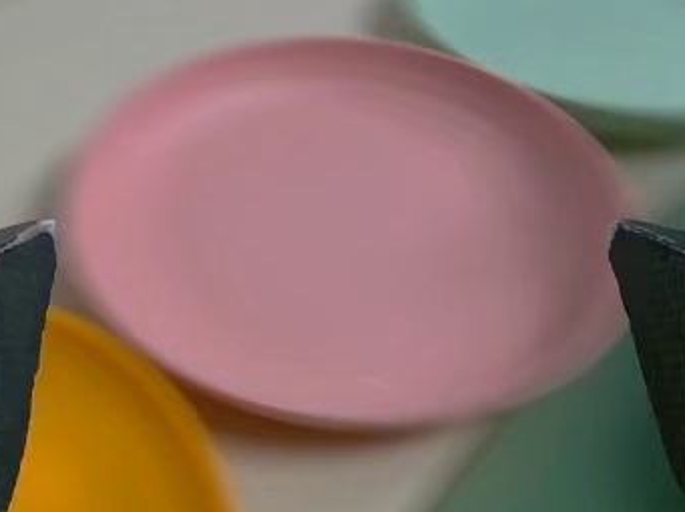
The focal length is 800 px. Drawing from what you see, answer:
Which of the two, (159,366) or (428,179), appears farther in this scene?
(428,179)

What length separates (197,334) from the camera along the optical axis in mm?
243

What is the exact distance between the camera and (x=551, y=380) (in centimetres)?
24.8

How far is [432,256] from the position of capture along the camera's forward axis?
0.283 meters

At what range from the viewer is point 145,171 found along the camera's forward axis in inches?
11.73

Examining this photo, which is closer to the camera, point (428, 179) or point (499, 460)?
point (499, 460)

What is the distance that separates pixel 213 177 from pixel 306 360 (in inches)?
3.72

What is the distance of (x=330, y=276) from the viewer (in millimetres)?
272

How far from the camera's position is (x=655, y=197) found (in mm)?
318

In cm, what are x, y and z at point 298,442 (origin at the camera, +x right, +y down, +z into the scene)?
(-1.3, 5.2, 22.7)

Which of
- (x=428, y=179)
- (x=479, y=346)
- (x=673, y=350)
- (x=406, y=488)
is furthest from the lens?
(x=428, y=179)

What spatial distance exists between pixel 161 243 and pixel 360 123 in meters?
0.106

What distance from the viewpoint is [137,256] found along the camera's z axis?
0.266m

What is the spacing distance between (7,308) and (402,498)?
15.7 centimetres

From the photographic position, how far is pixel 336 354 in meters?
0.246

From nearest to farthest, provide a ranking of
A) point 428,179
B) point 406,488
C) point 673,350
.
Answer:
point 673,350, point 406,488, point 428,179

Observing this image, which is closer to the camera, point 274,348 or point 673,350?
point 673,350

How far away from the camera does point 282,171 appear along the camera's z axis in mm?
309

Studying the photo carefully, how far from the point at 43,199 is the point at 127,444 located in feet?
0.382

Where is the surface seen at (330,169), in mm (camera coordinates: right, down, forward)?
(-5, -34, 312)

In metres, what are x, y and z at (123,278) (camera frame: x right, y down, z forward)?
(-0.071, 0.007, 0.255)

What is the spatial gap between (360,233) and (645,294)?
19.5 centimetres

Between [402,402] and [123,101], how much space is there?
164 millimetres
